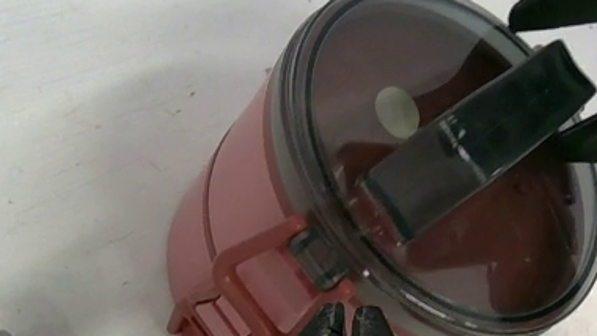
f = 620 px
(1) The lid near x=500, y=262, left of the hand or right of it? Tell me briefly.
Solution: right
(2) Can you tell how far the lid near x=500, y=262 is from the camera? Tell me briefly.
Solution: Roughly 0.212 metres.
